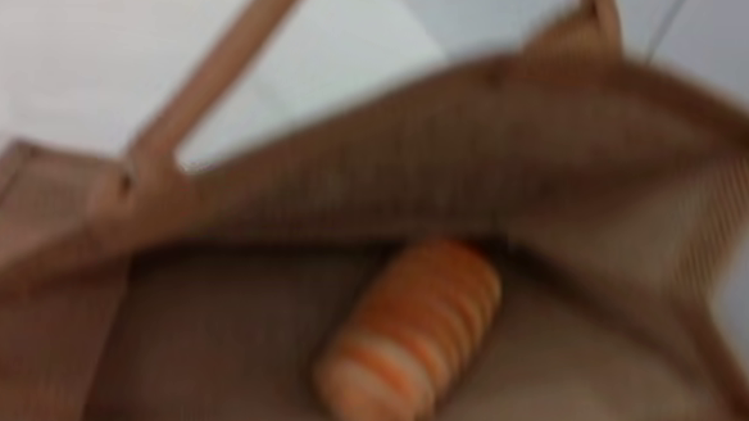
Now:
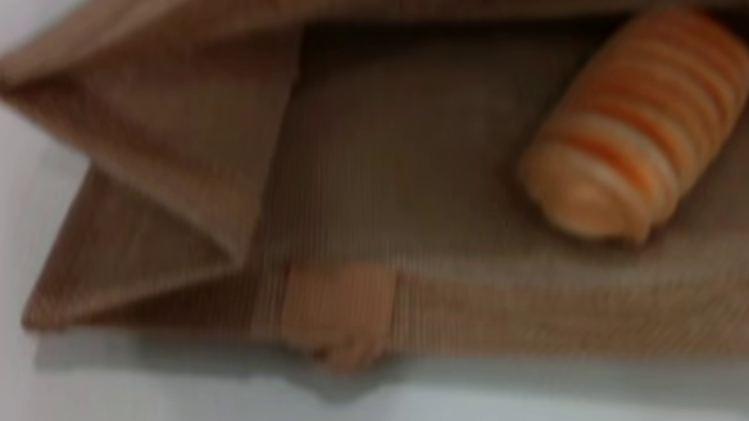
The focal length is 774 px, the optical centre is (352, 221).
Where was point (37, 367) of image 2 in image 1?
out of view
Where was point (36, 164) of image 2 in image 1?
out of view
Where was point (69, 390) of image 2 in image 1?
out of view
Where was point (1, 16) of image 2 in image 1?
out of view
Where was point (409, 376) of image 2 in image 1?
out of view
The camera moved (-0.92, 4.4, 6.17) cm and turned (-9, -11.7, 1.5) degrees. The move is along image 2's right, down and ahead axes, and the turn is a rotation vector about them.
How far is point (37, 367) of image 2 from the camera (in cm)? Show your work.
In image 1: out of view, so can't triangulate
Depth ≈ 25.5 cm
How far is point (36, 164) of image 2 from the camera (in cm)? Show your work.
In image 1: out of view, so can't triangulate
Depth ≈ 31.0 cm
